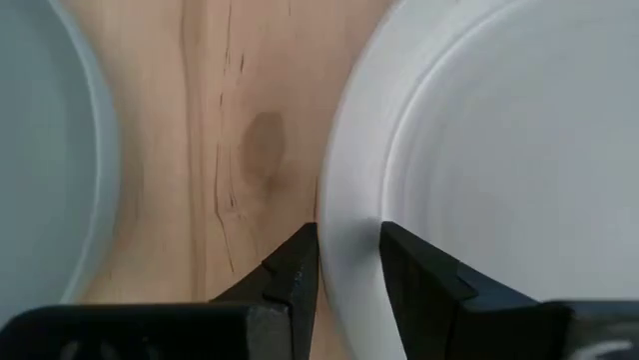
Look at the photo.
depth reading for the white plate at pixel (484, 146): 112 millimetres
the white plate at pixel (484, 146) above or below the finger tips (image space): above
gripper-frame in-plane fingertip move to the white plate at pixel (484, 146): 44 millimetres to the right / 27 millimetres up
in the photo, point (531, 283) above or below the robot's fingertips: below
